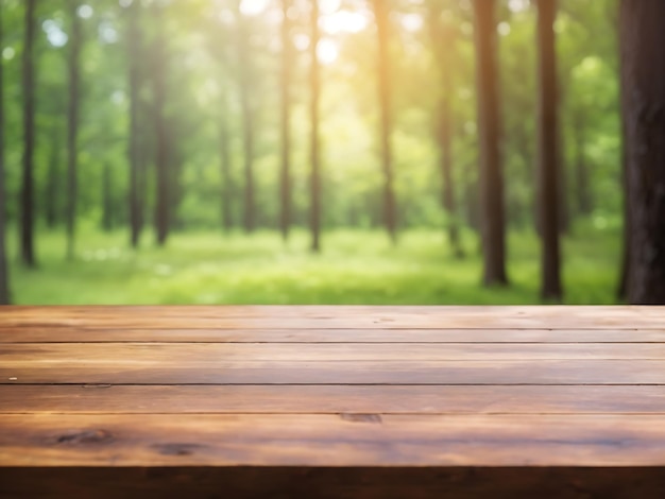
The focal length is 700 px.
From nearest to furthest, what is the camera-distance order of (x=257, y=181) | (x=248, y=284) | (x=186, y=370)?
(x=186, y=370), (x=248, y=284), (x=257, y=181)

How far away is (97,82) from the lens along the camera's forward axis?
30.9 meters

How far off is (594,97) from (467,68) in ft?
22.1

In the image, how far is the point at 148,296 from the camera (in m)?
11.0

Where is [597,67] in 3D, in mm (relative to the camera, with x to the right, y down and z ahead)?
(7975, -5482, 21047)

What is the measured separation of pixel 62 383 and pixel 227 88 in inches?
1137

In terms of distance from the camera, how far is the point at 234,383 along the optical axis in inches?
82.7

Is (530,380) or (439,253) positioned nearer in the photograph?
(530,380)

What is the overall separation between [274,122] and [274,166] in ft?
6.72

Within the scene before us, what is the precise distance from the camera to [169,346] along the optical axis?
2.58 m

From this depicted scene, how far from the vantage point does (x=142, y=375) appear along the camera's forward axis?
7.20 ft

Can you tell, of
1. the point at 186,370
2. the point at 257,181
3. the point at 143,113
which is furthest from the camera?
the point at 257,181

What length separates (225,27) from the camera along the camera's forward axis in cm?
2766

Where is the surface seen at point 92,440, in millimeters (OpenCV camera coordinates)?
(-573, 456, 1673)

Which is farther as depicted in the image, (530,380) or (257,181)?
(257,181)

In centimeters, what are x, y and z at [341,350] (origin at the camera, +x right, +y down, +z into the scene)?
(3, 36, 252)

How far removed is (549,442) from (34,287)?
483 inches

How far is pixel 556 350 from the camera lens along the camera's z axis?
251 cm

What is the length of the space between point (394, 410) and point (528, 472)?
0.43m

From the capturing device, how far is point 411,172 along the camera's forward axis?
22.2 m

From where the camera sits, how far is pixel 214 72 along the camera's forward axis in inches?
1146

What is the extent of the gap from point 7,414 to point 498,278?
9.63 meters

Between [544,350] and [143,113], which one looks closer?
[544,350]
